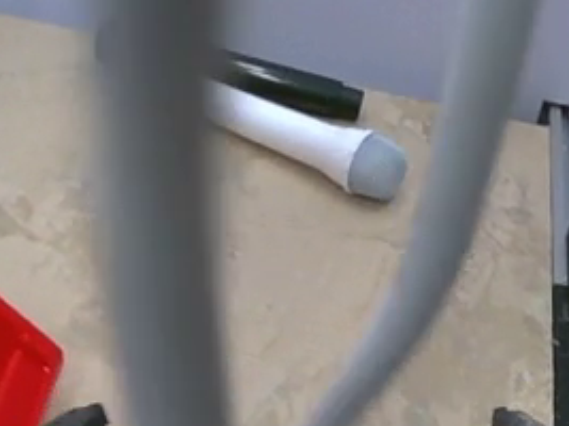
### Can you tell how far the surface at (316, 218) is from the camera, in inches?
Its depth is about 24.0 inches.

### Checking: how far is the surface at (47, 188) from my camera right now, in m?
0.610 meters.

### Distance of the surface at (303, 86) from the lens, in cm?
71.7 centimeters, roughly.

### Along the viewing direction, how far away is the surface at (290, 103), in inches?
About 28.4 inches.

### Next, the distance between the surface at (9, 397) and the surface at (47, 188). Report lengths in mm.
239 millimeters or so.

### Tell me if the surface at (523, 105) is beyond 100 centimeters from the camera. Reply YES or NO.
NO

